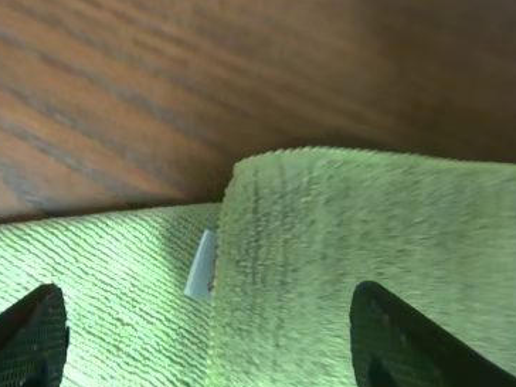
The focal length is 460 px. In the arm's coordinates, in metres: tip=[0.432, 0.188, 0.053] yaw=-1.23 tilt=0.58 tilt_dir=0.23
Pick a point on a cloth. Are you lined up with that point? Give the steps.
Cloth: at (513, 248)
Where the gripper would land: (190, 280)
Error right in the image ~ 0.117 m
Error up in the image ~ 0.010 m
Image right, in the arm's axes = (cos(yaw), sin(yaw)) = (cos(-1.23), sin(-1.23)) = (0.334, -0.942)
Image up, in the arm's axes = (-sin(yaw), cos(yaw)) = (0.942, 0.334)
Move = error right * image right + error up * image up = 0.117 * (0.334, -0.942) + 0.010 * (0.942, 0.334) = (0.048, -0.107) m
Target = tip + move = (0.432, 0.188) + (0.048, -0.107) = (0.480, 0.081) m
Distance to move = sqrt(0.048**2 + (-0.107)**2) = 0.117 m
Lined up (within 0.02 m)? 0.117 >= 0.02, so no
